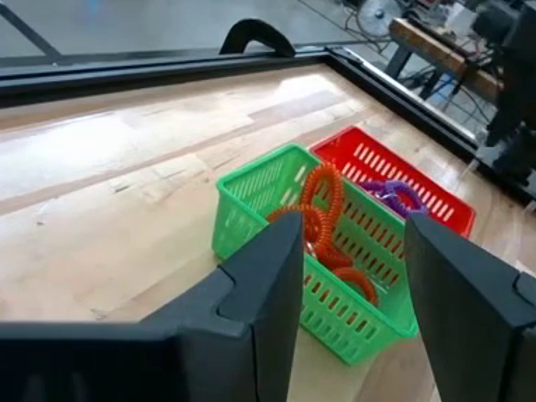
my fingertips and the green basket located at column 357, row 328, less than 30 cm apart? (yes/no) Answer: Yes
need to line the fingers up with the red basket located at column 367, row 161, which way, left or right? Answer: Right
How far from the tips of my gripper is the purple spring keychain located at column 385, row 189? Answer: ~30.7 cm
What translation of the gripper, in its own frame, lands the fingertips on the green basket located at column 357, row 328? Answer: Right: 1.0 cm, then down: 13.2 cm, then forward: 12.2 cm
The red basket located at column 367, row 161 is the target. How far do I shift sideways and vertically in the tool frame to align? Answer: Right: 3.4 cm, then down: 10.7 cm
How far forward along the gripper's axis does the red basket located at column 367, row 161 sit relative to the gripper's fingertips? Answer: ~33.7 cm
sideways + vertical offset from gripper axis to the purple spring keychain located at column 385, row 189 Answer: Right: 4.6 cm, then down: 11.3 cm
